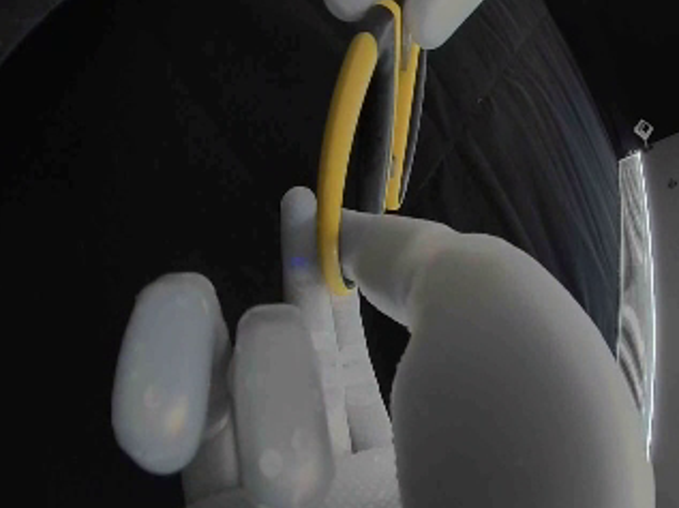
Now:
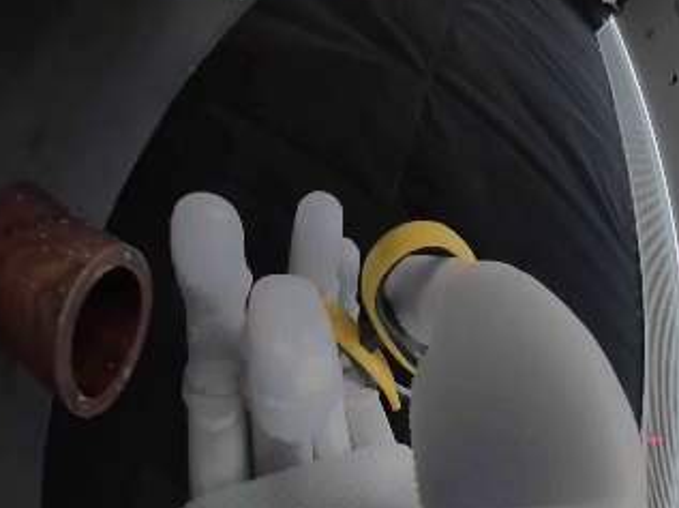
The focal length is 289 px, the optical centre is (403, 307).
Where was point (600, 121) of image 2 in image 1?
[605, 254]
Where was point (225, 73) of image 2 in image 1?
[200, 28]
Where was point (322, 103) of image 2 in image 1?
[306, 120]
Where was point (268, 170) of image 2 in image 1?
[205, 185]
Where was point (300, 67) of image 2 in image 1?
[296, 60]
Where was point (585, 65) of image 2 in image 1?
[604, 190]
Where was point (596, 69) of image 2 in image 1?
[612, 198]
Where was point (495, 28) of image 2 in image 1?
[533, 118]
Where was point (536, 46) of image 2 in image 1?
[566, 153]
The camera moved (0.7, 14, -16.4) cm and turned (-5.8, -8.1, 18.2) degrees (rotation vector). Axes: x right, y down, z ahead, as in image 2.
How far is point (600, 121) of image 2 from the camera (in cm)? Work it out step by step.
Same point in image 1: (605, 254)
Lens distortion: too large to triangulate
Depth ≈ 138.6 cm
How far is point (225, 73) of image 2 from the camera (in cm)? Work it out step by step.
Same point in image 1: (200, 28)
Lens distortion: too large to triangulate
Depth ≈ 51.1 cm
